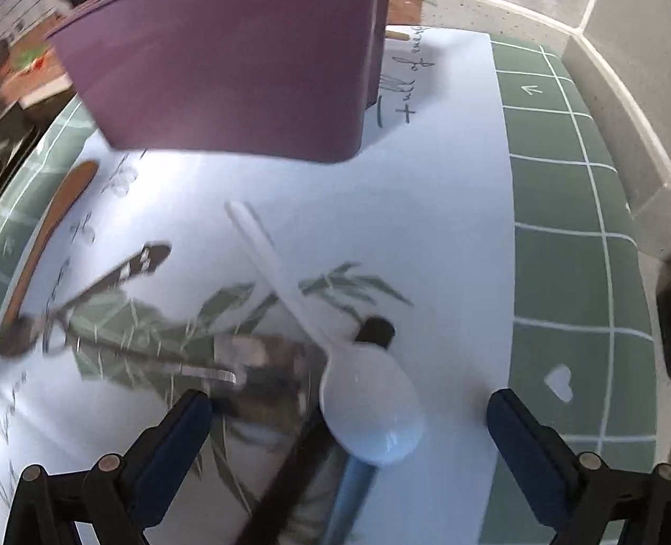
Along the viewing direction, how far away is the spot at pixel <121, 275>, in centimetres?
13.9cm
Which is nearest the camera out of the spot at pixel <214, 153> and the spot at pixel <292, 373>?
The spot at pixel <292, 373>
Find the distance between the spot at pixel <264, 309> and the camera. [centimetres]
12.8cm
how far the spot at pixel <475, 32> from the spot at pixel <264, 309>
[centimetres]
29.4cm
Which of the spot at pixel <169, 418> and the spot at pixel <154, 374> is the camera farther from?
The spot at pixel <154, 374>
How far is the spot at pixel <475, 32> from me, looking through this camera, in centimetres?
21.7cm
